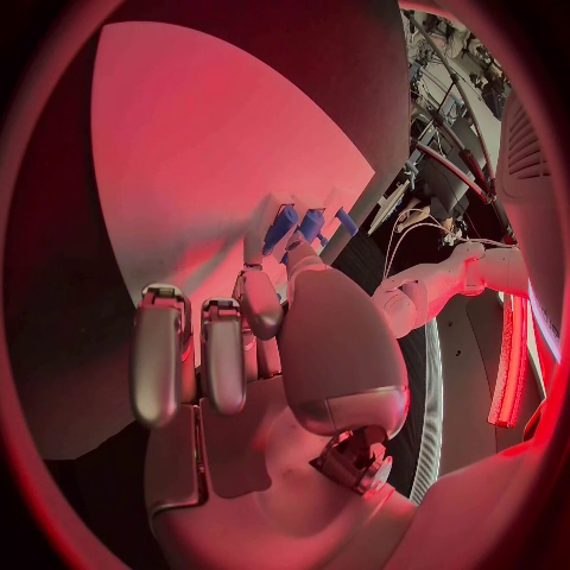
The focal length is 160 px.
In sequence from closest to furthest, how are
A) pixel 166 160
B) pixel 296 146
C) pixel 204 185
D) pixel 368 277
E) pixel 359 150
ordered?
pixel 166 160 → pixel 204 185 → pixel 296 146 → pixel 359 150 → pixel 368 277

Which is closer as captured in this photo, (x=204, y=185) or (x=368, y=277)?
(x=204, y=185)

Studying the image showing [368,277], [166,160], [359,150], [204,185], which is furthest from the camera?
[368,277]

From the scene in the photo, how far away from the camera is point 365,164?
21.0cm

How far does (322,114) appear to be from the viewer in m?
0.094

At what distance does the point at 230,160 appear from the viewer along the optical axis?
3.09 inches

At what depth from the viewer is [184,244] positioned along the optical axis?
9.3cm

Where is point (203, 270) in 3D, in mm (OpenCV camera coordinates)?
(-65, -10, 126)

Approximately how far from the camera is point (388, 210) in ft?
4.233

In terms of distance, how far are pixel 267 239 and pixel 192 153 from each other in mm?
86

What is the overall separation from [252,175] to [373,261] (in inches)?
90.30

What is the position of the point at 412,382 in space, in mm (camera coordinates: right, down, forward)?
(1573, 940, 1379)

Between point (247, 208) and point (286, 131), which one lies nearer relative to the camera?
point (286, 131)

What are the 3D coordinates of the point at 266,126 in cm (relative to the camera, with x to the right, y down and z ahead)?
(-0.8, -7.5, 7.7)

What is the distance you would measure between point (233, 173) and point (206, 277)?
7.9 cm

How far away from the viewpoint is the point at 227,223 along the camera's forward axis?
0.366ft

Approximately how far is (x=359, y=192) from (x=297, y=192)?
0.695 feet

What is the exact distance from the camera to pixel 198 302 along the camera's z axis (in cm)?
15.2

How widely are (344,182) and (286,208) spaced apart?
0.138 metres

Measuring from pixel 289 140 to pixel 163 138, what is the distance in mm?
81

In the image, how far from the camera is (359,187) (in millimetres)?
260

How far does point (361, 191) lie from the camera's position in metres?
0.290

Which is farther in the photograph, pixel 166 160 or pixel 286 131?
pixel 286 131
